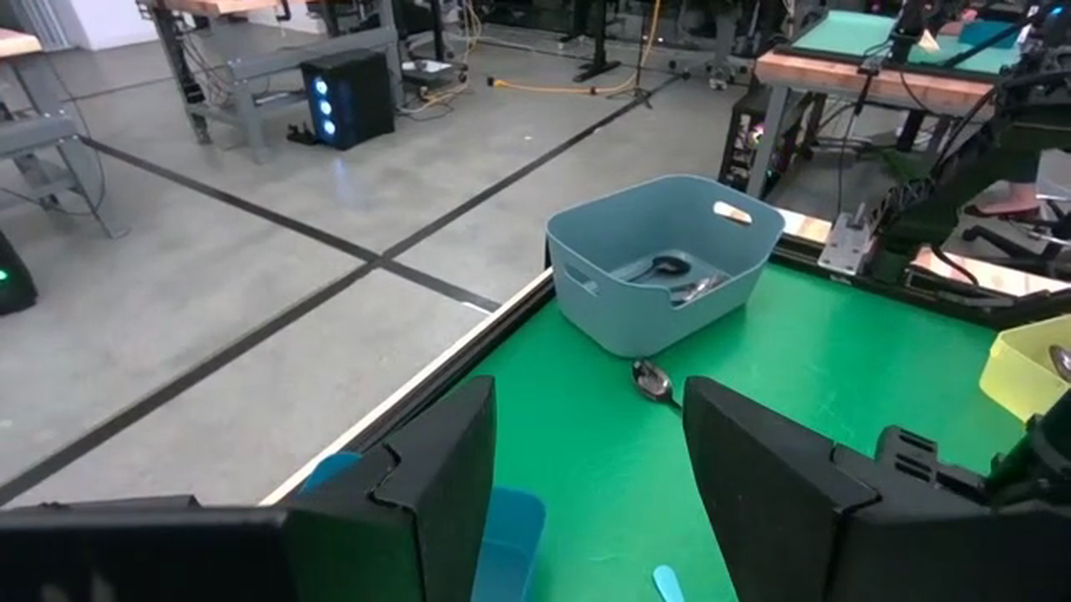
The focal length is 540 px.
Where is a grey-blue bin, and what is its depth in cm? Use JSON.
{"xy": [656, 218], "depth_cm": 75.6}
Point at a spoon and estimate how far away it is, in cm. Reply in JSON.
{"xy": [653, 382], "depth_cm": 56.8}
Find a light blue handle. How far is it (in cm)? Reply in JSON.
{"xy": [666, 574], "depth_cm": 41.9}
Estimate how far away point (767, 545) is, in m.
0.07
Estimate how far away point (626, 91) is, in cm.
411.6
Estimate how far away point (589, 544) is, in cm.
44.1
